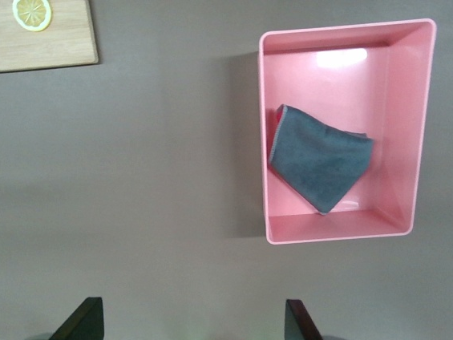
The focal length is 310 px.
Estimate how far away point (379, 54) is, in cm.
51.9
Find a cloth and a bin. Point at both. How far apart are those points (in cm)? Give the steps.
Cloth: pixel (315, 165), depth ≈ 55.8 cm
Bin: pixel (344, 229), depth ≈ 53.4 cm
Difference in the image plane ≈ 12.1 cm
Depth difference = 55.8 − 53.4 = 2.4 cm
Total distance = √(difference in the image plane² + depth difference²) = √(12.1² + 2.4²) = 12.3 cm
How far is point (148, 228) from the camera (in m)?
0.613
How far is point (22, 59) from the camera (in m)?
0.513
